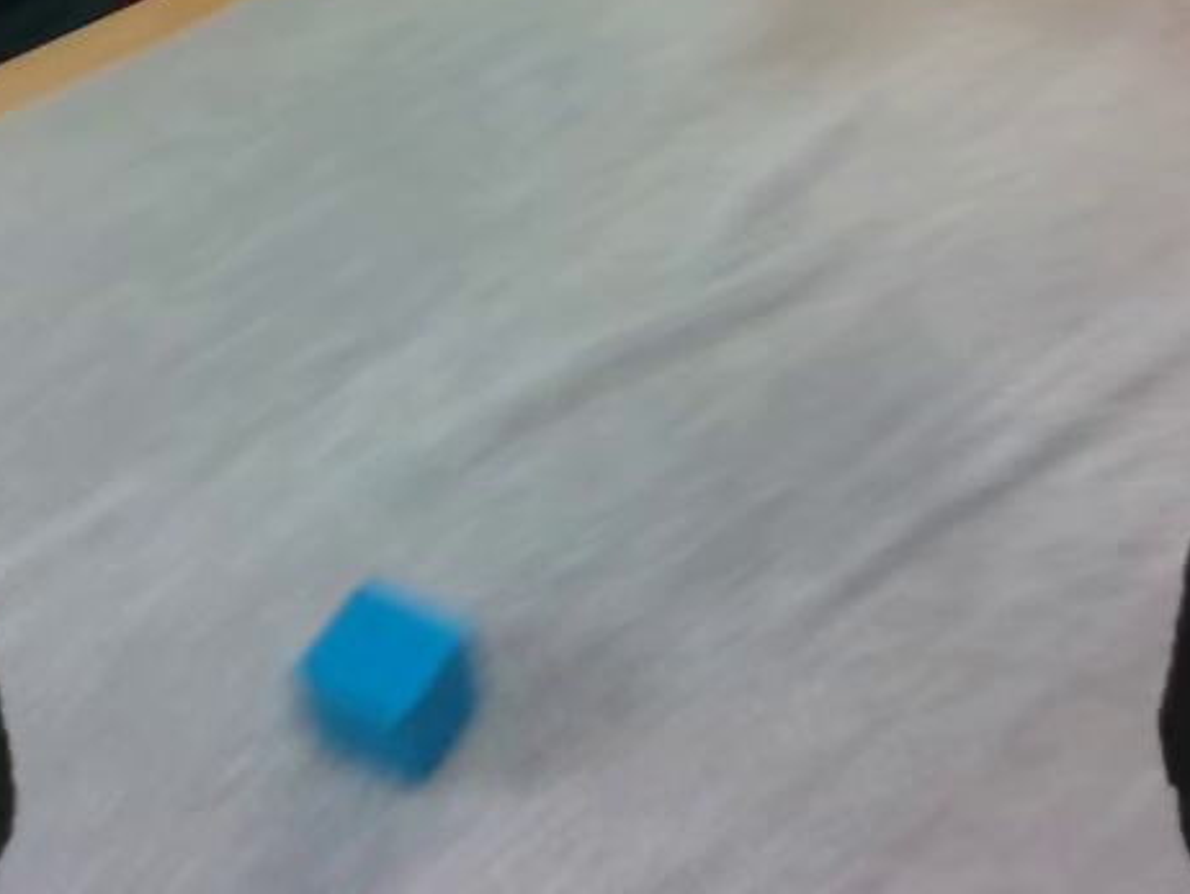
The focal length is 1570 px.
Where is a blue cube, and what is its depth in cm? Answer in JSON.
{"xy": [390, 676], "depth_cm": 42.7}
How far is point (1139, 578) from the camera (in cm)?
46.6
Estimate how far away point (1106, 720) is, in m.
0.432
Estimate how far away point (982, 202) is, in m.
0.604
